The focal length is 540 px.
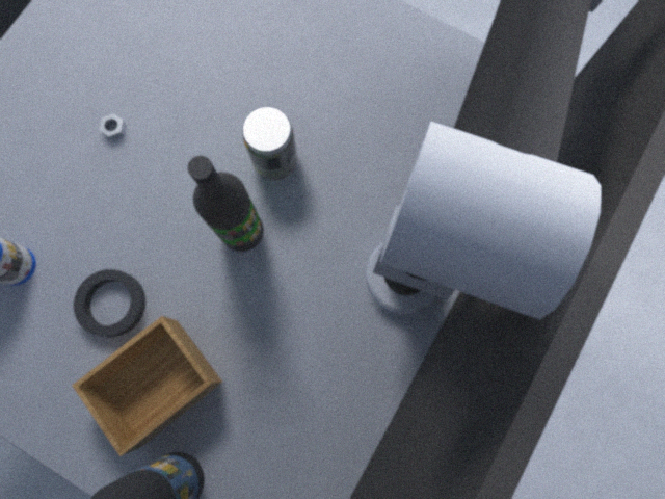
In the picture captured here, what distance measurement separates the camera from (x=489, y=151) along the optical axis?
1.049ft

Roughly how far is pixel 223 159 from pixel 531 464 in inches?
53.09

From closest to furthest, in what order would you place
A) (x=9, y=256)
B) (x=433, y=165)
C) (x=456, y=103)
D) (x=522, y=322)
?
(x=433, y=165), (x=522, y=322), (x=9, y=256), (x=456, y=103)

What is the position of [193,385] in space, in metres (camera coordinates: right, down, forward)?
(-0.226, 0.221, 0.876)

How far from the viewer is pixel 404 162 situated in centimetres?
96.2

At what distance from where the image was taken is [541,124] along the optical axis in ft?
1.160

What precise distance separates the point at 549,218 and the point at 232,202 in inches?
19.63

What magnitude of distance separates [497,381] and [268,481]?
21.17 inches

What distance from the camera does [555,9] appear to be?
413 mm

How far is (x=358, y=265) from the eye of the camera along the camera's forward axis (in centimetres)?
92.2

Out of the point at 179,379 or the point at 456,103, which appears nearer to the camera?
the point at 179,379

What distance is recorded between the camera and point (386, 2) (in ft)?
3.390

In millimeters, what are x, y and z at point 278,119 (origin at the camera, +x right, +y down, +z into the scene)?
(-84, -205, 846)

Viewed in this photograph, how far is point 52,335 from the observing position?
2.945 ft

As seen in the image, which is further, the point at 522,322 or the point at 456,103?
the point at 456,103

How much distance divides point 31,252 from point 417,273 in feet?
2.685

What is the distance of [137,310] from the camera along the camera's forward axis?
34.73 inches
